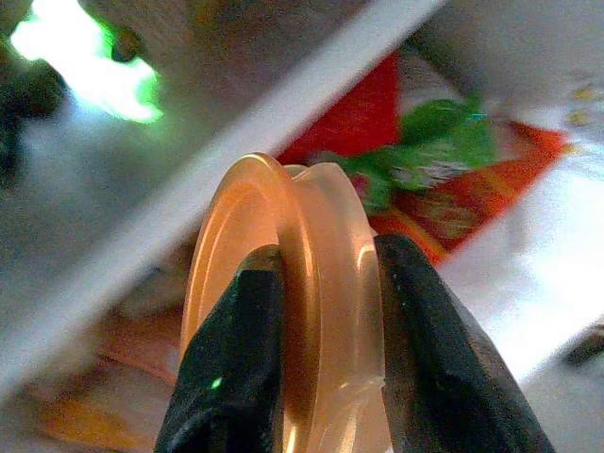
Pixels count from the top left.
The 3D distance between pixel (x=188, y=299) and the orange lid at (x=293, y=310) comes to 12.8 cm.
A straight line from pixel (x=252, y=310) to pixel (x=287, y=201) would be 3.3 cm long.
Of the pair pixel (x=188, y=299) and the orange lid at (x=293, y=310), the one farther out is pixel (x=188, y=299).
The estimated distance from pixel (x=337, y=222) to pixel (x=243, y=294) is 3.1 cm.
Looking through the camera, pixel (x=337, y=222) is about 9.2 cm away.
From the viewpoint of this photo, pixel (x=243, y=294) is 7.3 cm away.
For pixel (x=287, y=201) versus pixel (x=252, y=310), the deeper object is pixel (x=287, y=201).
The distance separating pixel (x=477, y=367) and pixel (x=340, y=265) is roughly 3.3 cm.
